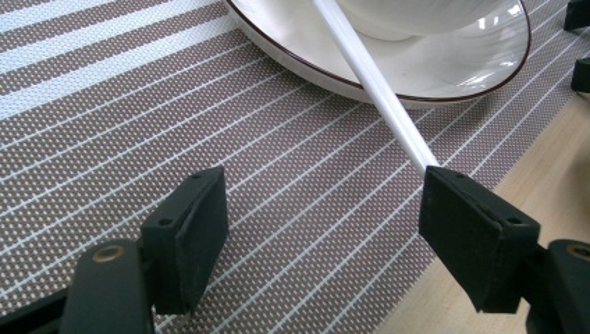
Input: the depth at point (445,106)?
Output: 17.1 cm.
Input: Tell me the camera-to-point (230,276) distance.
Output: 10.9 cm.
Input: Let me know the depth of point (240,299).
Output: 10.7 cm.
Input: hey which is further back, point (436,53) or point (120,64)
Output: Point (436,53).
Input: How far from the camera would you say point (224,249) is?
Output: 11.3 cm.
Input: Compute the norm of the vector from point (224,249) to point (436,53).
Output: 15.9 cm.
